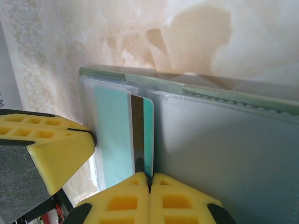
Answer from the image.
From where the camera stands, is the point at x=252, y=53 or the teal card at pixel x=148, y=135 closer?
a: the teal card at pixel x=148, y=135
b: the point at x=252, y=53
b
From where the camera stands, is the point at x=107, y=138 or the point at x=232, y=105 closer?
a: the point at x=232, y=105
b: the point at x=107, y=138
a
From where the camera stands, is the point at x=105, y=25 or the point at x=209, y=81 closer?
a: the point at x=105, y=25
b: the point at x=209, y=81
b
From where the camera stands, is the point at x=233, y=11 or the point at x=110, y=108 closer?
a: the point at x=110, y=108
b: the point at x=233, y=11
b
